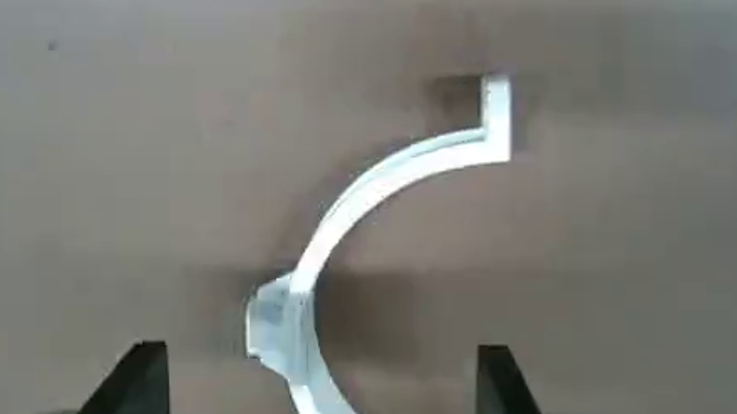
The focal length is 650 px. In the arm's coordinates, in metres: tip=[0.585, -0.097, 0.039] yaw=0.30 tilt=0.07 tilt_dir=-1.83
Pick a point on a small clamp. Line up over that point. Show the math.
Small clamp: pixel (302, 332)
Where the gripper would land: (339, 298)
Gap right in the picture ≈ -0.009 m
Gap up in the picture ≈ -0.007 m
Picture right, in the arm's axes = (cos(yaw), sin(yaw)) = (cos(0.30), sin(0.30)) = (0.955, 0.296)
Picture up, in the arm's axes = (-sin(yaw), cos(yaw)) = (-0.296, 0.955)
Move = gap right * picture right + gap up * picture up = -0.009 * (0.955, 0.296) + (-0.007) * (-0.296, 0.955) = (-0.007, -0.009) m
New position = tip + move = (0.585, -0.097) + (-0.007, -0.009) = (0.578, -0.106) m
Distance to move = sqrt((-0.007)^2 + (-0.009)^2) = 0.011 m
Already lined up (within 0.02 m)? 0.011 < 0.02, so yes
